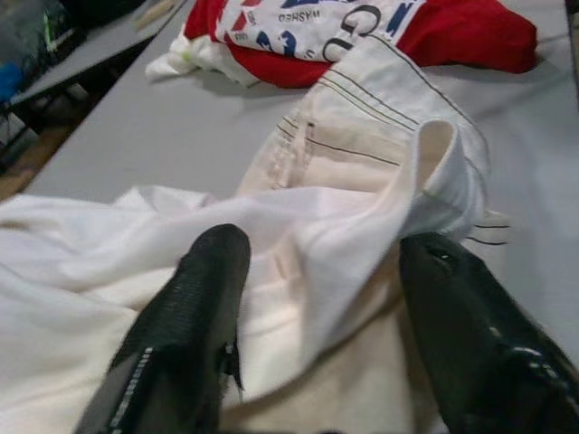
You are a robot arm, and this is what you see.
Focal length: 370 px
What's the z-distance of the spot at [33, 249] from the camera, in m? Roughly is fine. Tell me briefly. The range from the camera to the spot at [33, 249] is 0.15 m.
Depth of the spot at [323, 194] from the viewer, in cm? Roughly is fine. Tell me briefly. From where the picture was taken, the spot at [323, 194] is about 14 cm away.
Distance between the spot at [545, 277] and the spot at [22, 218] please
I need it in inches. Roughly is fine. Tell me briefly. Measured in 3D, the distance from the spot at [545, 277] to the spot at [22, 218] is 10 in.
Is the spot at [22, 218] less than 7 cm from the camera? Nope.
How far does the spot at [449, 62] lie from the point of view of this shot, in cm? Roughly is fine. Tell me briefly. The spot at [449, 62] appears at a camera distance of 28 cm.
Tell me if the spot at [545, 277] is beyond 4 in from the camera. Yep.
